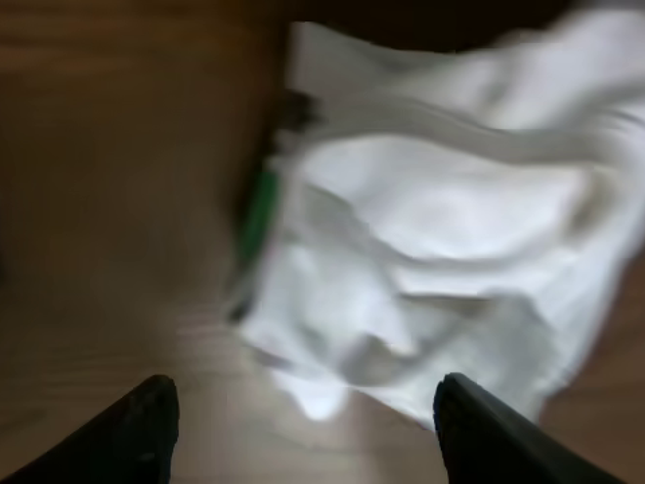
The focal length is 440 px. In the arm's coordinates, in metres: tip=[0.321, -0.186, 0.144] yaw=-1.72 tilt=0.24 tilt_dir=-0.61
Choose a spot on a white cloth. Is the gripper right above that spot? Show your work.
White cloth: pixel (480, 172)
Where the gripper would land: (285, 288)
Gap right in the image ≈ 0.072 m
Gap up in the image ≈ 0.043 m
Image right, in the arm's axes = (cos(yaw), sin(yaw)) = (cos(-1.72), sin(-1.72)) = (-0.149, -0.989)
Image up, in the arm's axes = (-sin(yaw), cos(yaw)) = (0.989, -0.149)
Move = gap right × image right + gap up × image up = 0.072 × (-0.149, -0.989) + 0.043 × (0.989, -0.149) = (0.032, -0.078) m
Target = tip + move = (0.321, -0.186) + (0.032, -0.078) = (0.353, -0.264) m
Distance to move = √(0.032² + (-0.078)²) = 0.084 m
Lined up (within 0.02 m)? 0.084 ≥ 0.02, so no
